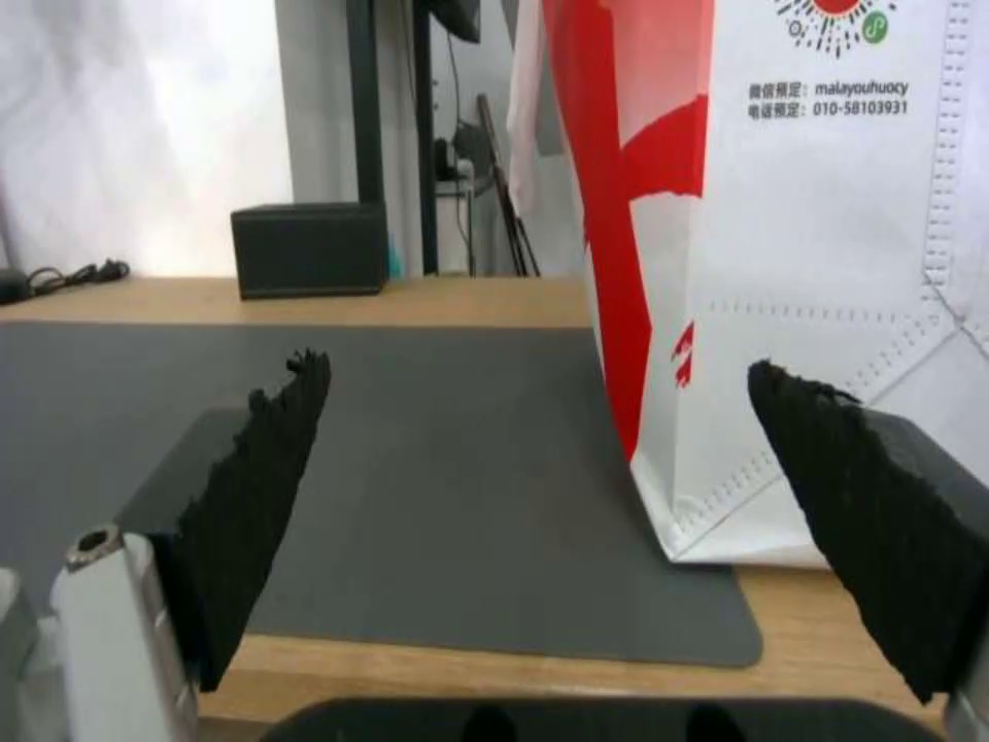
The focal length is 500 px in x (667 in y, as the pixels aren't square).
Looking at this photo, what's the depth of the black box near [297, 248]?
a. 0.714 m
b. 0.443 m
a. 0.714 m
